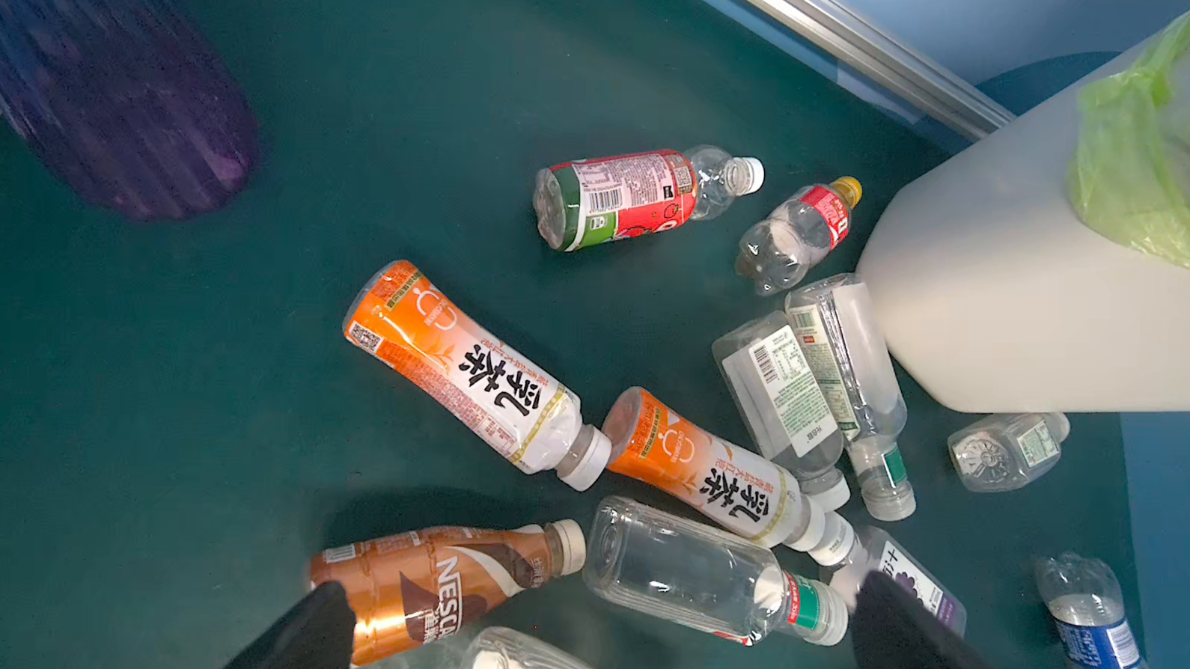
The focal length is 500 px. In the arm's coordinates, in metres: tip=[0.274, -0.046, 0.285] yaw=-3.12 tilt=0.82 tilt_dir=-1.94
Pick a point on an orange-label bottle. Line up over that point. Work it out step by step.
Orange-label bottle: pixel (423, 581)
Spot straight below the gripper: (442, 494)
Gap right in the picture ~ -0.013 m
Gap up in the picture ~ -0.039 m
Picture right, in the arm's axes = (cos(yaw), sin(yaw)) = (cos(-3.12), sin(-3.12)) = (-1.000, -0.022)
Picture up, in the arm's axes = (-sin(yaw), cos(yaw)) = (0.022, -1.000)
Move = gap right * picture right + gap up * picture up = -0.013 * (-1.000, -0.022) + (-0.039) * (0.022, -1.000) = (0.012, 0.039) m
Target = tip + move = (0.274, -0.046) + (0.012, 0.039) = (0.286, -0.007) m
Distance to move = sqrt(0.012**2 + 0.039**2) = 0.041 m
Already lined up (within 0.02 m)? 0.041 >= 0.02, so no
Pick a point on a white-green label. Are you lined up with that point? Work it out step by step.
White-green label: pixel (807, 322)
Spot straight below the gripper: (442, 494)
Gap right in the picture ~ 0.284 m
Gap up in the picture ~ 0.124 m
Picture right, in the arm's axes = (cos(yaw), sin(yaw)) = (cos(-3.12), sin(-3.12)) = (-1.000, -0.022)
Picture up, in the arm's axes = (-sin(yaw), cos(yaw)) = (0.022, -1.000)
Move = gap right * picture right + gap up * picture up = 0.284 * (-1.000, -0.022) + 0.124 * (0.022, -1.000) = (-0.281, -0.130) m
Target = tip + move = (0.274, -0.046) + (-0.281, -0.130) = (-0.007, -0.176) m
Distance to move = sqrt((-0.281)**2 + (-0.130)**2) = 0.310 m
Lined up (within 0.02 m)? 0.310 >= 0.02, so no
